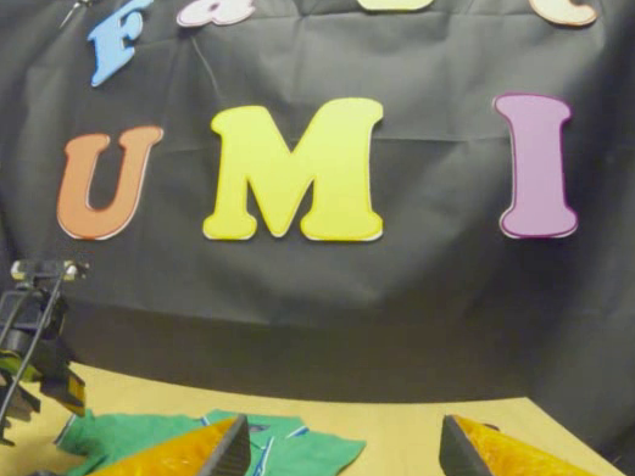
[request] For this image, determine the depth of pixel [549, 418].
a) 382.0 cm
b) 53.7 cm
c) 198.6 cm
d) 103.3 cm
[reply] b
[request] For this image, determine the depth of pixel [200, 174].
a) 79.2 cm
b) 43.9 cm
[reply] a
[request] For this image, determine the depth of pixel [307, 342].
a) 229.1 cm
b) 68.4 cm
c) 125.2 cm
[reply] b
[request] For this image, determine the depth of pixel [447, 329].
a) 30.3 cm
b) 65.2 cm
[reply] b
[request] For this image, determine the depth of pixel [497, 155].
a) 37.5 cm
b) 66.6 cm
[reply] b
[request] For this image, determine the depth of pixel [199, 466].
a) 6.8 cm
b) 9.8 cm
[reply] b
